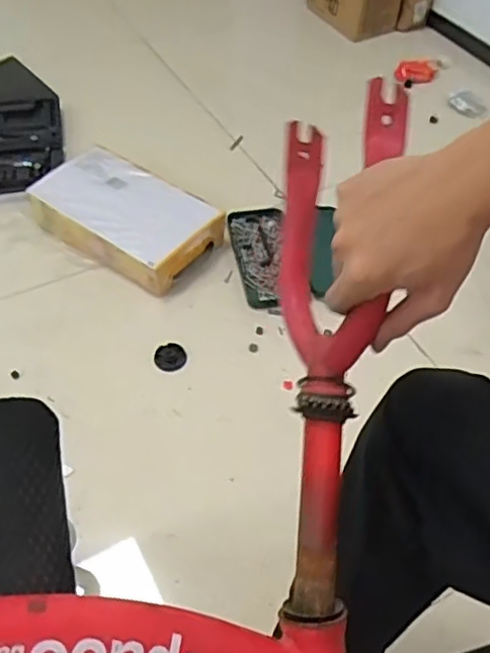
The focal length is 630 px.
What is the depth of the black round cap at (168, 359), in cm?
108.9
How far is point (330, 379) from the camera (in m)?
0.41
